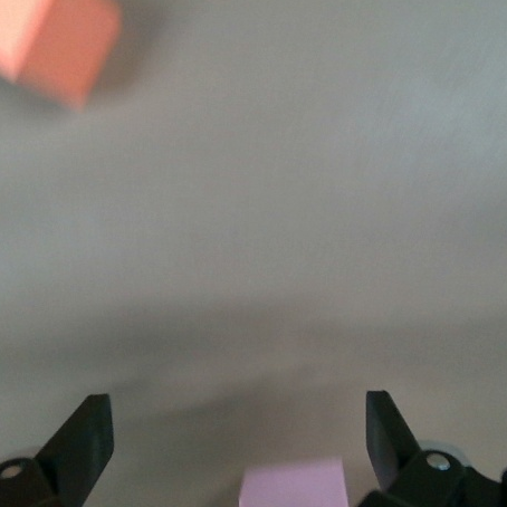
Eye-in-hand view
Suppose the orange block near [39, 27] is rotated so it points at the pink block near [313, 484]. Does it then point right or left in the camera's view? Answer: right
Is the gripper's horizontal pixel coordinate smaller or larger than the orange block near [39, 27]'s, when x is measured from the left edge of the camera image? Answer: larger
